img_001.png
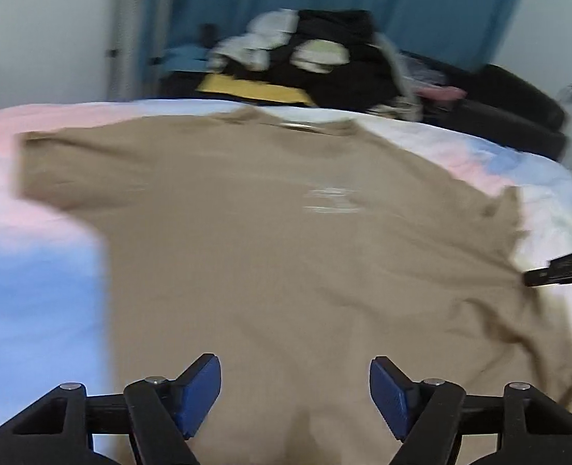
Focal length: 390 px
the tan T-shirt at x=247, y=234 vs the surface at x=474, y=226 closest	the tan T-shirt at x=247, y=234
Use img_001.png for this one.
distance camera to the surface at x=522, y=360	13.4 inches
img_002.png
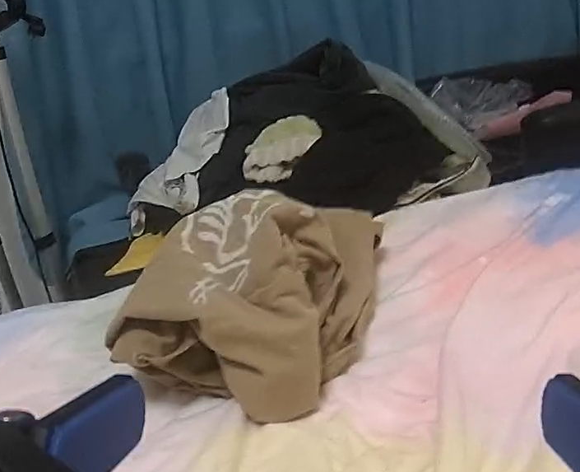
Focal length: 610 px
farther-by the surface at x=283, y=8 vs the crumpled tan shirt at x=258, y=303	43.3 inches
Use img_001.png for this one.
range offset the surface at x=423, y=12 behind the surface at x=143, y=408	57.8 inches
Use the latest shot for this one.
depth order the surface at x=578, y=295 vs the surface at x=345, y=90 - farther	the surface at x=345, y=90
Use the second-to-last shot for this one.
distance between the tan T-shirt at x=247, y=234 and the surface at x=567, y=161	65.5 inches
